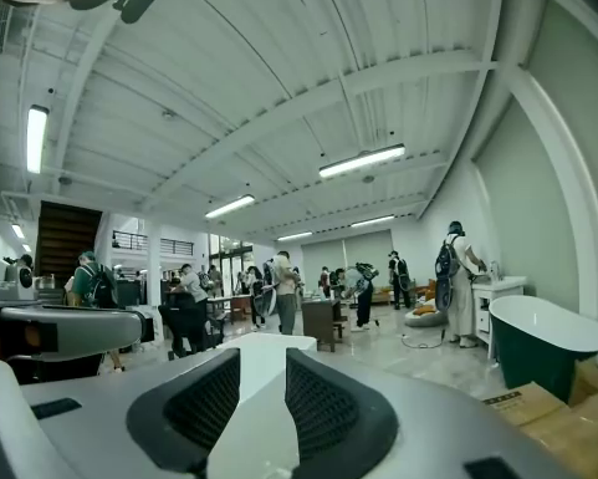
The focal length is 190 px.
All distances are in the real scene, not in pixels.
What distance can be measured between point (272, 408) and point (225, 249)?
187.65 inches

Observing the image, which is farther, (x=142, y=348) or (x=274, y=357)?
(x=142, y=348)

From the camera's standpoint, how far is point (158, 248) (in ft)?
10.814

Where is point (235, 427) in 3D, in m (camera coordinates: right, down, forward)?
(-0.223, 0.766, 0.522)

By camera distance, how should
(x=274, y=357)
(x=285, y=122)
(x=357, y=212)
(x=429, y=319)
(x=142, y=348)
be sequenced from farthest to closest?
(x=357, y=212), (x=429, y=319), (x=142, y=348), (x=285, y=122), (x=274, y=357)

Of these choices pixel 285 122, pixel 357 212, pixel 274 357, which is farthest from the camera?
pixel 357 212

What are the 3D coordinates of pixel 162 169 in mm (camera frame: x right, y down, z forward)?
(-2052, -1142, 2369)

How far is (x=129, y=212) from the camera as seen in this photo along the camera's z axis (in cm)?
280.6

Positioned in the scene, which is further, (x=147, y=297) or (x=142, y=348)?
(x=147, y=297)

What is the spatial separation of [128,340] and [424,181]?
5049mm

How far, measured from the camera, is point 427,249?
488.9cm

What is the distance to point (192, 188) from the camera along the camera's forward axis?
10.059 feet

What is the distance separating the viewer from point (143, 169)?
87.51 inches

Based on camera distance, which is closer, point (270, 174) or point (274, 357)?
point (274, 357)

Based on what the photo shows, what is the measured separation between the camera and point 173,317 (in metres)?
1.451

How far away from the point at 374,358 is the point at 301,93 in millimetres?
3140

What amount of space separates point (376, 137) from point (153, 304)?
485.6 centimetres

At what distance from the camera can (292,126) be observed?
2200mm

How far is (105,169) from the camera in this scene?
1867 millimetres

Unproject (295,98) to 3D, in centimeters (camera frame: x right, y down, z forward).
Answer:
(1.3, -147.0, 176.9)

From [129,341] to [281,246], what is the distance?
540.7cm

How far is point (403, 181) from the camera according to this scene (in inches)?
153.22

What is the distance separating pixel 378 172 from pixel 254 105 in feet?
7.918
